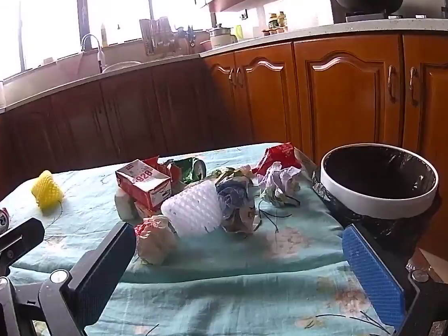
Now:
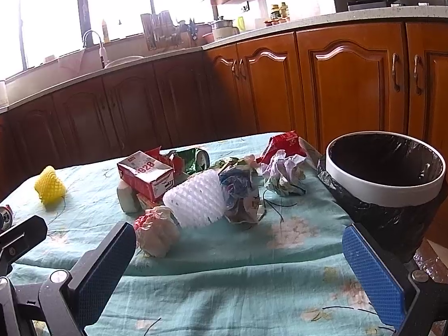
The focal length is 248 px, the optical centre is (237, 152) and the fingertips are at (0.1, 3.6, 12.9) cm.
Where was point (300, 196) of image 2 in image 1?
[295, 207]
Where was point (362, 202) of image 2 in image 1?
[355, 214]
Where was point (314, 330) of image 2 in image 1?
out of view
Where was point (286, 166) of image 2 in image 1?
[282, 178]
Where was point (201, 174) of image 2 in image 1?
[198, 184]
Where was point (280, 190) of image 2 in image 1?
[276, 201]
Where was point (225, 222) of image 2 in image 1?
[222, 232]
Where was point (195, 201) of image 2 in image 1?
[192, 211]
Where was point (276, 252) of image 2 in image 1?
[271, 261]
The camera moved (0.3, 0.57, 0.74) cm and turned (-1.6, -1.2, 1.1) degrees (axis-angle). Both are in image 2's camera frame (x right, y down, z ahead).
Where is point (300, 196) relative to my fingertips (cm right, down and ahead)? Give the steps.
Same point in image 1: (295, 207)
Lens distortion: small
Corrected for the turn = (295, 207) rotated by (1.6, 1.2, -1.1) degrees = (301, 199)
Parallax in y = 199 - 196 = 3 px, too small to triangulate
Depth by eye: about 32.7 cm
Right of the camera: about 8.6 cm
Down from the camera: about 6.1 cm
From the fingertips = (right, down, depth) - fingertips = (8.6, 6.1, 32.7) - (0.1, 3.6, 12.9) = (8.5, 2.5, 19.8) cm
If I closed now, would that point be between the fingertips? no
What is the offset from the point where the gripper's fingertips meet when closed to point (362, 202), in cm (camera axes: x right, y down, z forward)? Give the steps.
Same point in image 1: (355, 214)
Lens distortion: too large to triangulate
Depth by eye: about 27.5 cm
Right of the camera: about 15.5 cm
Down from the camera: about 6.3 cm
From the fingertips = (right, down, depth) - fingertips = (15.5, 6.3, 27.5) - (0.1, 3.6, 12.9) = (15.4, 2.7, 14.6) cm
If I closed now, would that point be between the fingertips? no
